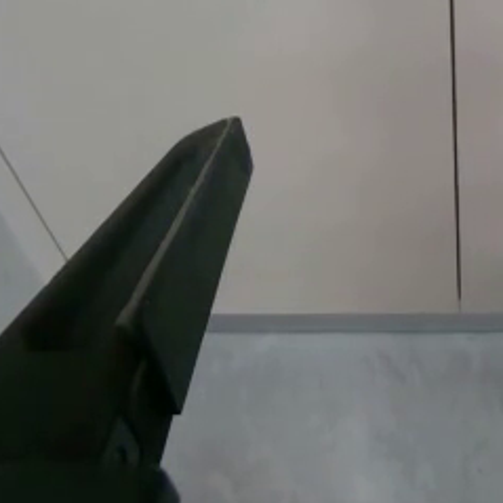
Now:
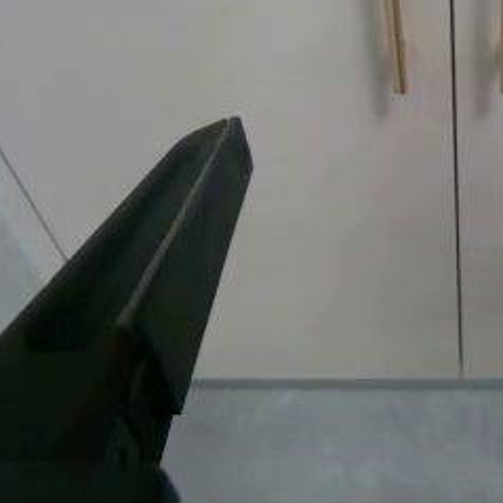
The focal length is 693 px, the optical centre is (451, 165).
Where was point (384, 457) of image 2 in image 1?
[374, 406]
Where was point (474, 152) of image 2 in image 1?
[473, 15]
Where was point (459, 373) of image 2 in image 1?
[458, 308]
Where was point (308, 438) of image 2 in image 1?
[290, 386]
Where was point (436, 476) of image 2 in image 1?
[432, 426]
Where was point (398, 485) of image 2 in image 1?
[390, 435]
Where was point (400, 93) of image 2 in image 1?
out of view
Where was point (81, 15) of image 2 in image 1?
out of view
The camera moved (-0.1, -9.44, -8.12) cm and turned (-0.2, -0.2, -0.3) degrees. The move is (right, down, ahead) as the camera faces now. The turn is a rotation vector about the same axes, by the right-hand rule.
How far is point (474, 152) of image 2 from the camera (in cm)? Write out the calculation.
In image 1: (473, 15)
Lens distortion: small
With the camera's turn undone = (473, 15) rotated by (0.2, 0.2, 0.3) degrees = (476, 13)
Disparity in y = 13 - 152 = -139 px
Pixels from centre = 13 - 165 = -152 px
Depth = (focal length * move down - pixels from centre * move ahead) / disparity = (693 * (-9.44) - (-152) * (-8.12)) / (-139) = (-6541.92 - 1234.24) / (-139) = -7776.16 / (-139) = 55.9 cm
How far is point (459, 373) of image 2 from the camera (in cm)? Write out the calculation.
In image 1: (458, 308)
Lens distortion: small
With the camera's turn undone = (458, 308) rotated by (0.2, 0.2, 0.3) degrees = (460, 306)
Disparity in y = 306 - 373 = -67 px
Pixels from centre = 306 - 165 = 141 px
Depth = (focal length * move down - pixels from centre * move ahead) / disparity = (693 * (-9.44) - 141 * (-8.12)) / (-67) = (-6541.92 - (-1144.92)) / (-67) = -5397 / (-67) = 80.6 cm
